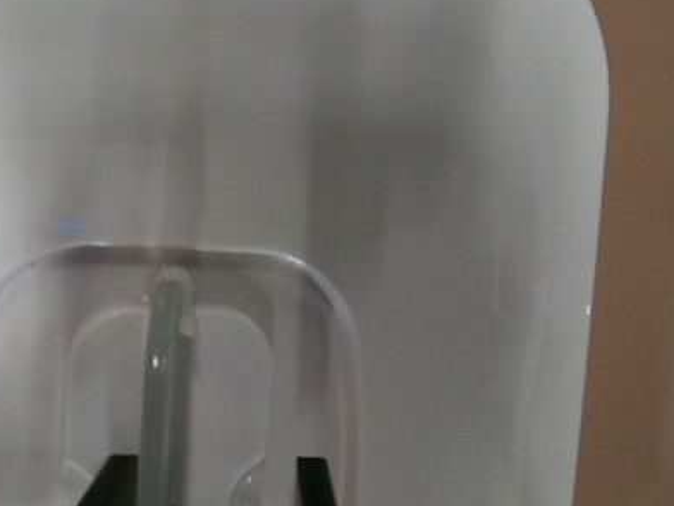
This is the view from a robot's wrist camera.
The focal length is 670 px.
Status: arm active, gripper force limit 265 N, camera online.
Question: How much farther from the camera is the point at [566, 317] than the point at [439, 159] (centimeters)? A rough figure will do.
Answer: 4 cm

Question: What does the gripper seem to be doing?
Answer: Reaching toward a narrow bar

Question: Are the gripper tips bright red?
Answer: No, they're black.

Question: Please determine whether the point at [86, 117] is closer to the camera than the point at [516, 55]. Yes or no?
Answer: Yes

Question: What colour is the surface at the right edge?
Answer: Brown

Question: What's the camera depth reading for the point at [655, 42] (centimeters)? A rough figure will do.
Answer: 40 cm

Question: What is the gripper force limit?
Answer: The gripper force limit is 265 N.

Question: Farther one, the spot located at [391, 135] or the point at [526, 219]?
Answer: The point at [526, 219]

